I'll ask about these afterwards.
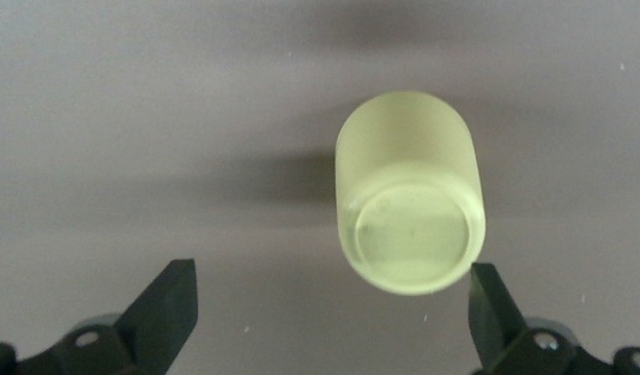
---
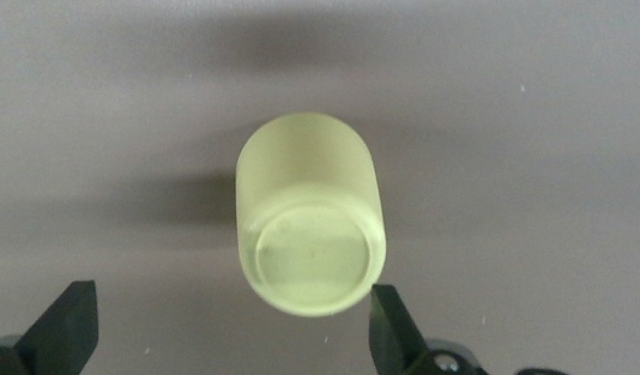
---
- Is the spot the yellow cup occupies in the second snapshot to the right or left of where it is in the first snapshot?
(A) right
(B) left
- B
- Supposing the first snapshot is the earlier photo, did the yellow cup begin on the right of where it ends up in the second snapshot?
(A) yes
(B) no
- A
